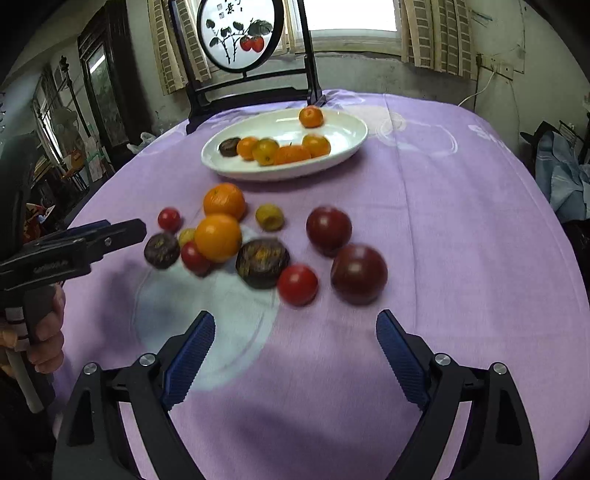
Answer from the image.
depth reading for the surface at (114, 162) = 54 inches
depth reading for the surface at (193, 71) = 17 inches
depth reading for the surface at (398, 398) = 4 inches
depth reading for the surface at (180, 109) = 46 inches
